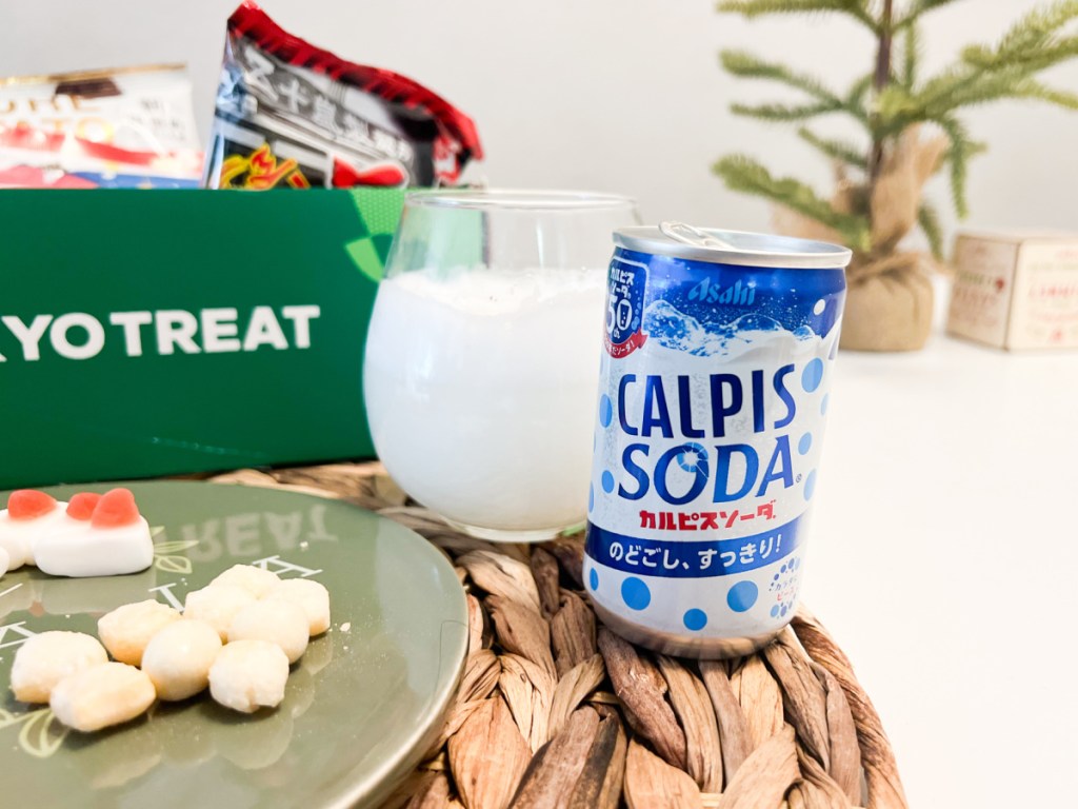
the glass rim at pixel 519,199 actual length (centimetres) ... 6
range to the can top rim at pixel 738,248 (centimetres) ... 28
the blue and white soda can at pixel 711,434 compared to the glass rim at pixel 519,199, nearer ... blue and white soda can
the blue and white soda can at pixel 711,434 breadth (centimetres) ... 5
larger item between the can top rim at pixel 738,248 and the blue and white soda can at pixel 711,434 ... blue and white soda can
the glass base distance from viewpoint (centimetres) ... 34
